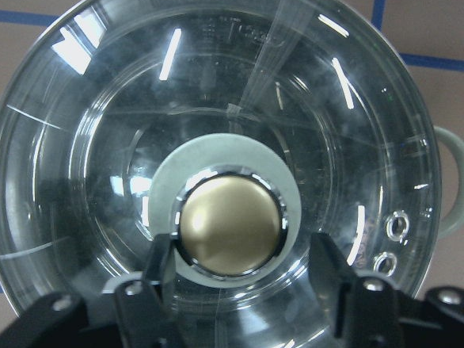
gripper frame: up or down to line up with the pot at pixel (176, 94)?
up
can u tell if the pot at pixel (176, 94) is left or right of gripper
left
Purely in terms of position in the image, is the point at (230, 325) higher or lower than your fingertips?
lower
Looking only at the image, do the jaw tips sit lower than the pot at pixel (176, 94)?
yes
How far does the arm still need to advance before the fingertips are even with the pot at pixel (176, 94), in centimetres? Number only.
5
